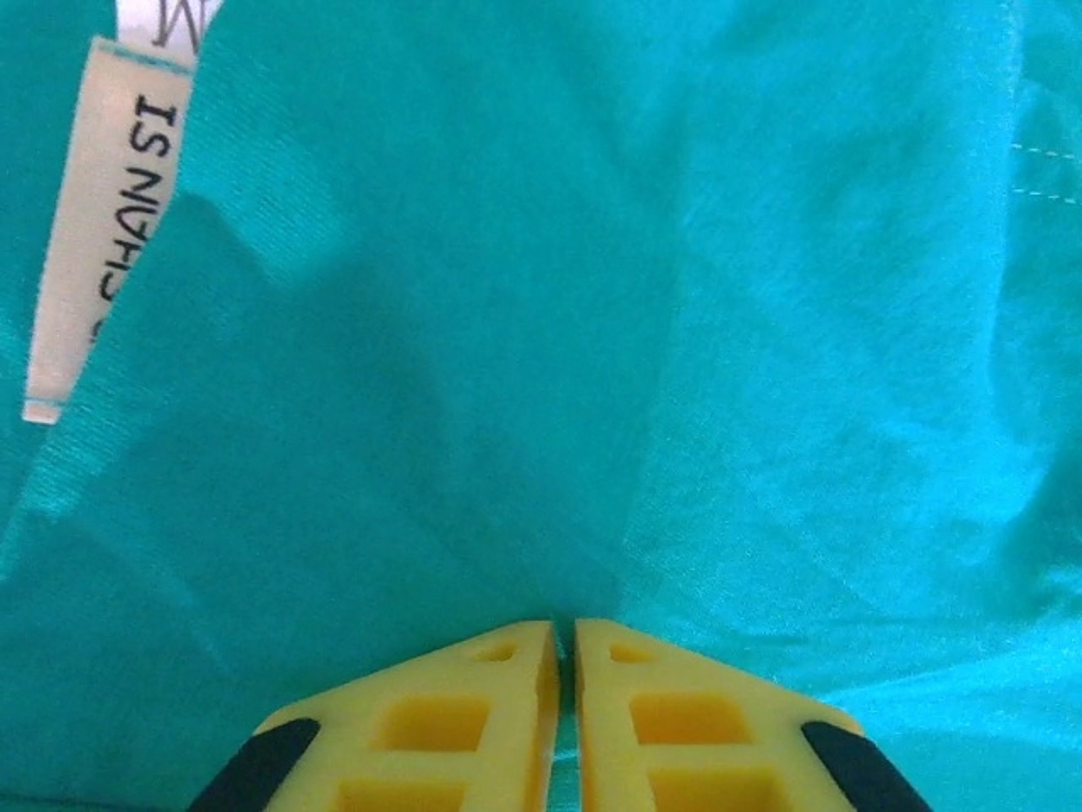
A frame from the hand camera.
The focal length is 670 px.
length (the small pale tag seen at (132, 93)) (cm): 3.4
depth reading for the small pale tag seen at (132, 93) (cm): 6.6
